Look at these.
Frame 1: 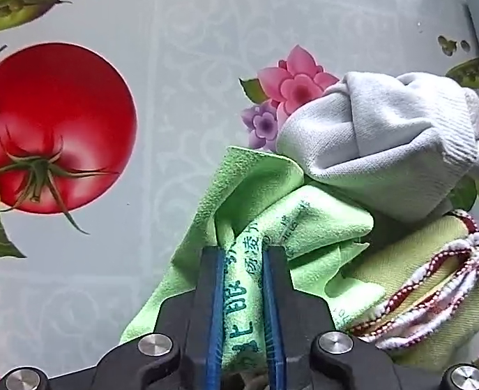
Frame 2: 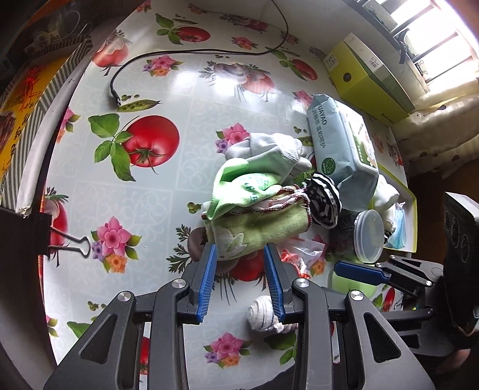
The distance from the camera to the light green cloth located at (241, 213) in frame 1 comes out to 5.2 inches.
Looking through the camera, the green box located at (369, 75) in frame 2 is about 9.5 inches away.
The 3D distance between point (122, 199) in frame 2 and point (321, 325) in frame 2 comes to 7.7 inches.
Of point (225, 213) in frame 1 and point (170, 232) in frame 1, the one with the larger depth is point (170, 232) in frame 1.
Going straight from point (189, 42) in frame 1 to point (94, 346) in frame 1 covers 4.9 inches.
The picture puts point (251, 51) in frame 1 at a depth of 6.9 inches.
